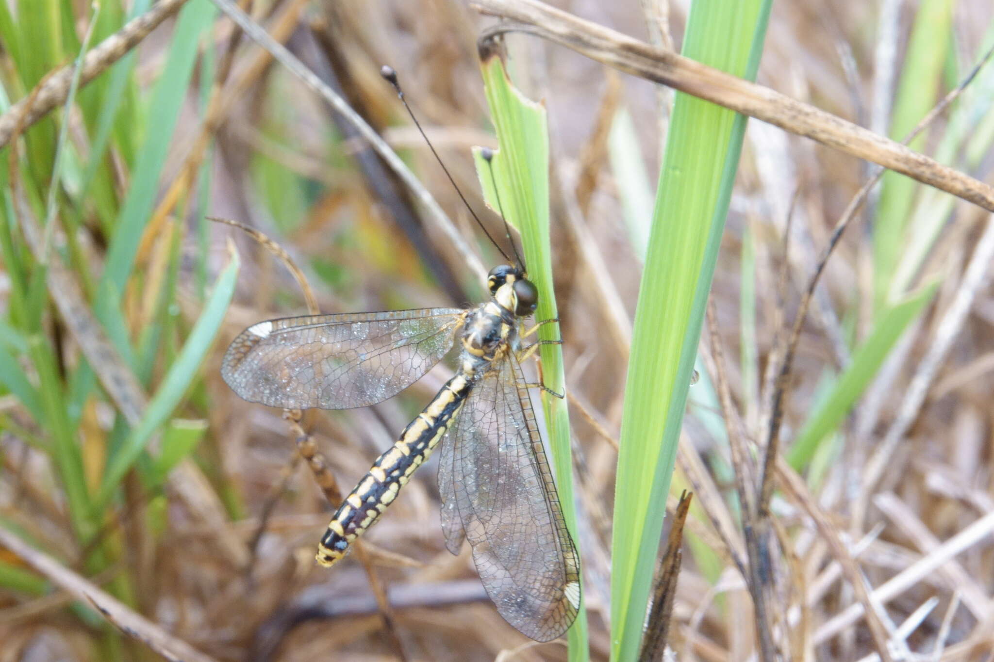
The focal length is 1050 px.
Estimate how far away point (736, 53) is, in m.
0.073
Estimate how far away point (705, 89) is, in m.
0.072
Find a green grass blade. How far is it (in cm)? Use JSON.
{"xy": [174, 381], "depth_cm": 10.8}
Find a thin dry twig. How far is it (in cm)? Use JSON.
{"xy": [278, 256], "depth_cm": 10.1}
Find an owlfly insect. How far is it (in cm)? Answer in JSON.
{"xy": [452, 421], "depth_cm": 11.4}
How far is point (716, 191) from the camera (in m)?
0.075
